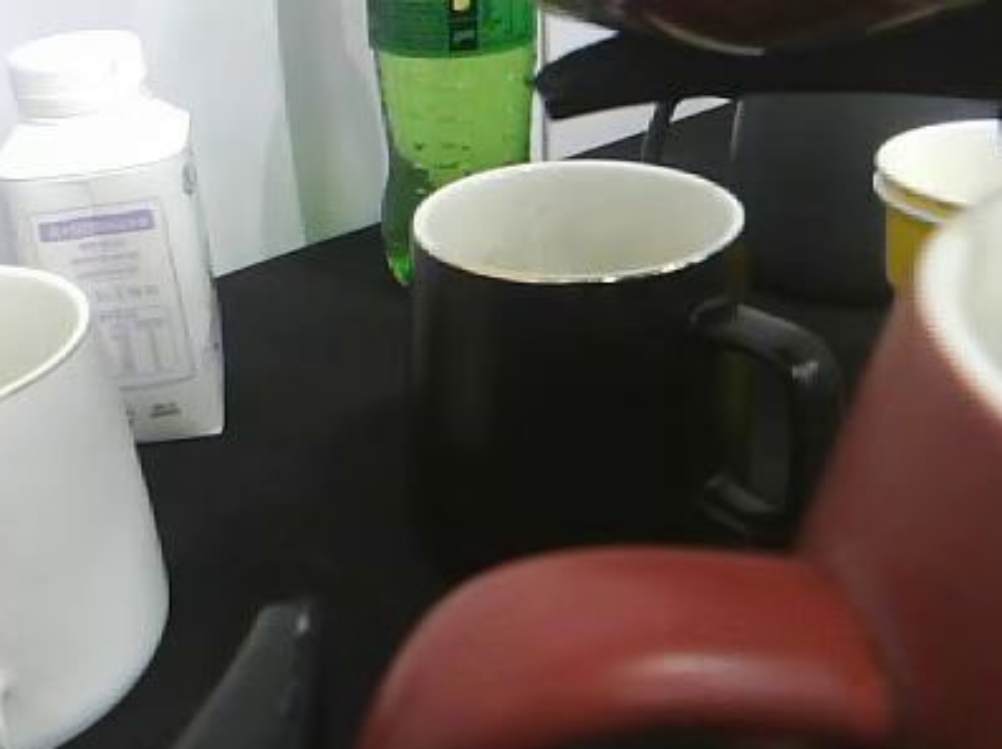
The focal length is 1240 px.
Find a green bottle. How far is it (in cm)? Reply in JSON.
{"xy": [450, 26], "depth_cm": 42.9}
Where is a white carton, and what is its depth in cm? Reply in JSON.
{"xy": [109, 225], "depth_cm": 35.4}
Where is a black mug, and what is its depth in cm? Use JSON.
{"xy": [594, 382], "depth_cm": 28.0}
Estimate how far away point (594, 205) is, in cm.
33.3
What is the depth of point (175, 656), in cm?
29.3
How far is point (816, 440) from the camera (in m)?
0.261
